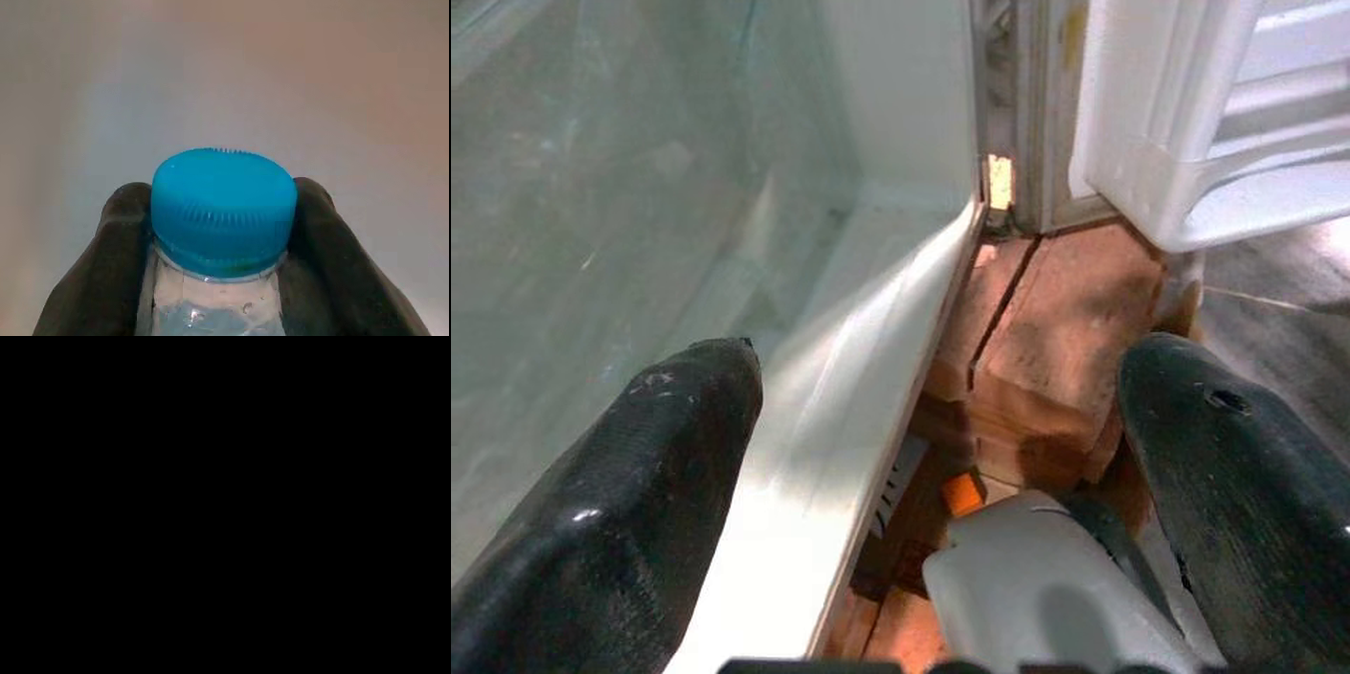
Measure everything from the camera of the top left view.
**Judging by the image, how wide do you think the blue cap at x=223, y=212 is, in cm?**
That'd be about 2.8 cm.

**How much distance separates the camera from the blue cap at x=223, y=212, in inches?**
The depth is 2.7 in.

